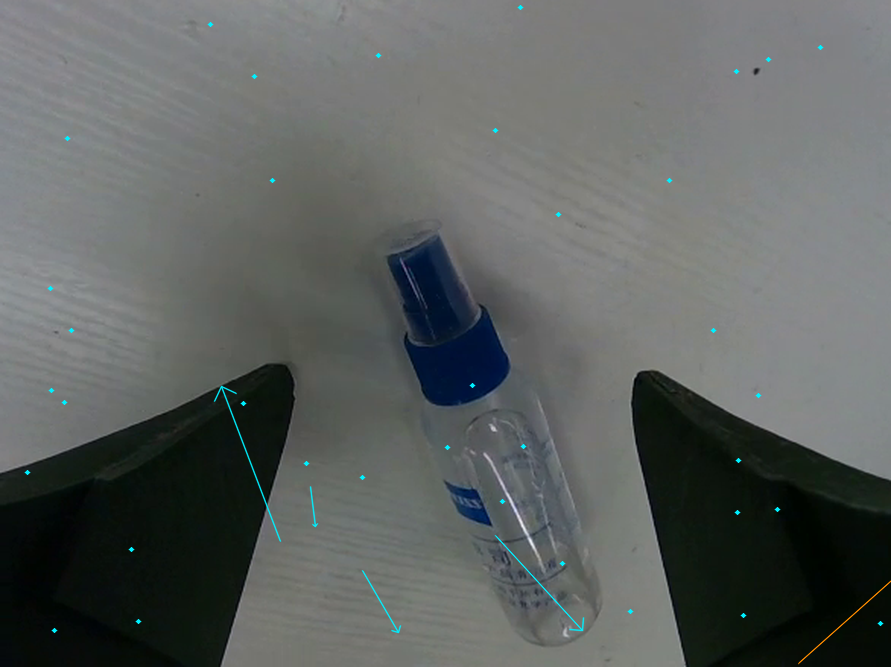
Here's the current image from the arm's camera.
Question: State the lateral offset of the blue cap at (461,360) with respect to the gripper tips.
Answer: Right 1 mm

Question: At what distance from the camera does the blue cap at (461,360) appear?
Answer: Roughly 140 mm

